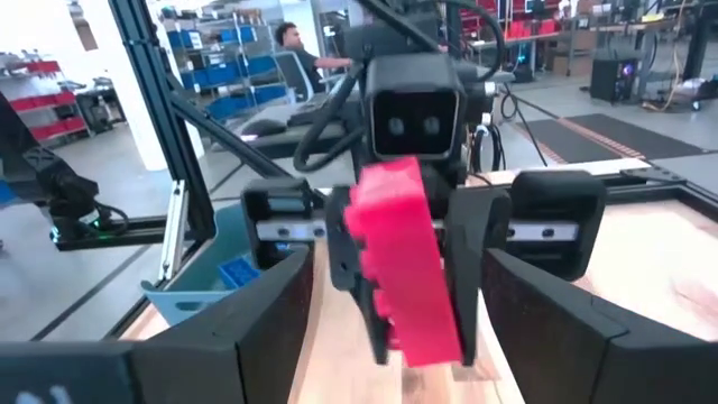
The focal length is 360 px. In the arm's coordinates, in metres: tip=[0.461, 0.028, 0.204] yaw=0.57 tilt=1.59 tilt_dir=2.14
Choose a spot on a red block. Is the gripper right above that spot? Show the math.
Red block: pixel (387, 218)
Spot straight below the gripper: (398, 265)
Offset right in the image ≈ -0.002 m
Offset up in the image ≈ -0.003 m
Image right, in the arm's axes = (cos(yaw), sin(yaw)) = (cos(0.57), sin(0.57)) = (0.842, 0.540)
Image up, in the arm's axes = (-sin(yaw), cos(yaw)) = (-0.540, 0.842)
Move = offset right × image right + offset up × image up = -0.002 × (0.842, 0.540) + (-0.003) × (-0.540, 0.842) = (0.000, -0.004) m
Target = tip + move = (0.461, 0.028) + (0.000, -0.004) = (0.461, 0.024) m
Distance to move = √(0.000² + (-0.004)²) = 0.004 m
Lined up (within 0.02 m)? 0.004 < 0.02, so yes
